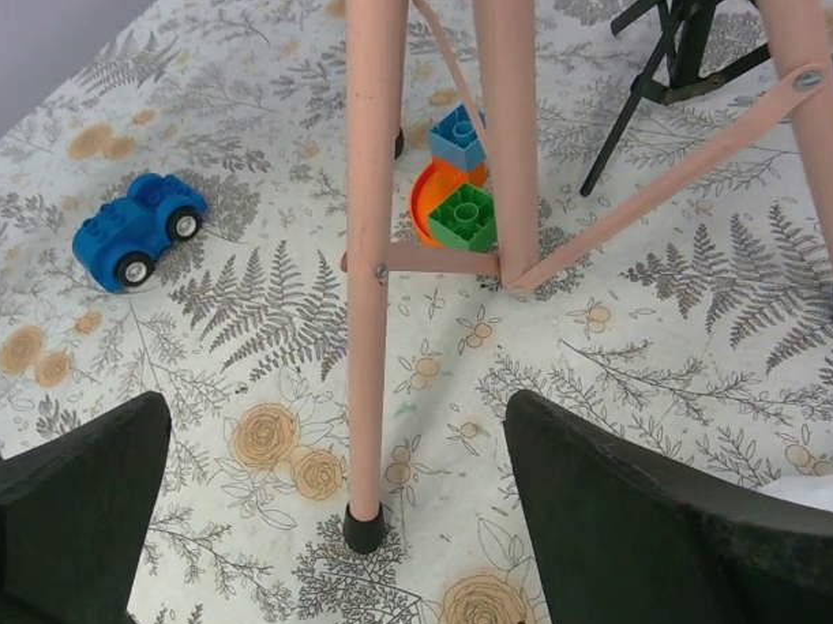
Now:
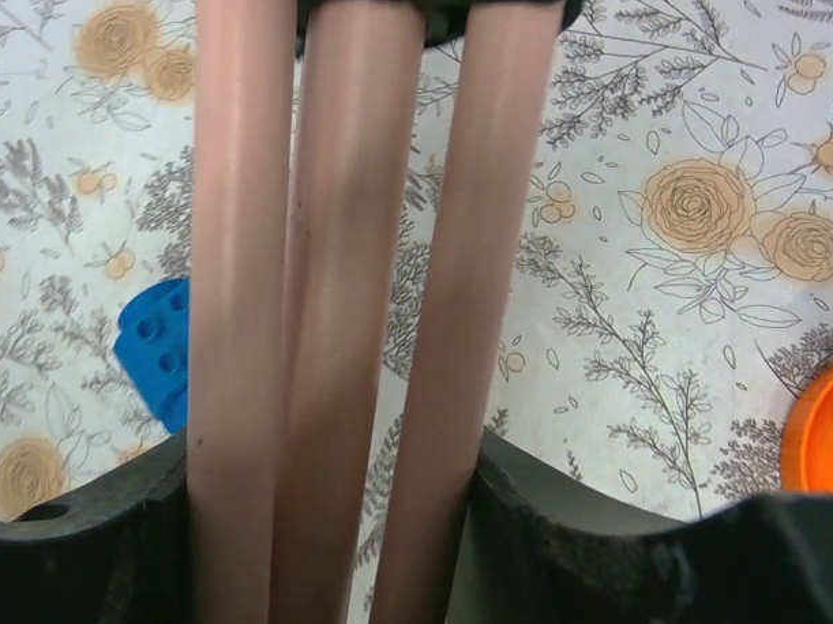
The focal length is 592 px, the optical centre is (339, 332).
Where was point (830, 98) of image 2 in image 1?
[435, 79]
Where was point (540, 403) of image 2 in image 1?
[303, 233]
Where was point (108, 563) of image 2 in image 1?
on the gripper
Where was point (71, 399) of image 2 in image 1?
[51, 302]
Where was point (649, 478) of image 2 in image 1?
hidden
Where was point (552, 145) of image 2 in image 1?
[307, 128]
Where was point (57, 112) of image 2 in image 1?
[55, 178]
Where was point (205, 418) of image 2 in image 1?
moved
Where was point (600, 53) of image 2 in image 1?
[329, 88]
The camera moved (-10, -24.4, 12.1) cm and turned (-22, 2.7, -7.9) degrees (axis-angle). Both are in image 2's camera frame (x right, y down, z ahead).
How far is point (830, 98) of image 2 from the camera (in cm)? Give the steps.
Match in image 1: (435, 79)
Lens distortion: small
With the camera's turn undone = (435, 79) rotated by (22, -2.7, 7.9) degrees = (492, -236)
Parallax in x = 492 - 830 = -338 px
Pixels from centre = 492 - 339 = 153 px
Depth = (focal length * move right - pixels from centre * move ahead) / parallax = (592 * (-10) - 153 * 12.1) / (-338) = (-5920 - 1851.3) / (-338) = -7771.3 / (-338) = 23.0 cm
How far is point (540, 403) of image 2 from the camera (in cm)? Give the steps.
Match in image 1: (303, 233)
Lens distortion: small
With the camera's turn undone = (303, 233) rotated by (22, -2.7, 7.9) degrees = (300, -38)
Parallax in y = -38 - 403 = -441 px
Pixels from centre = -38 - 332 = -370 px
Depth = (focal length * move down - pixels from centre * move ahead) / parallax = (592 * (-24.4) - (-370) * 12.1) / (-441) = (-14444.8 - (-4477)) / (-441) = -9967.8 / (-441) = 22.6 cm
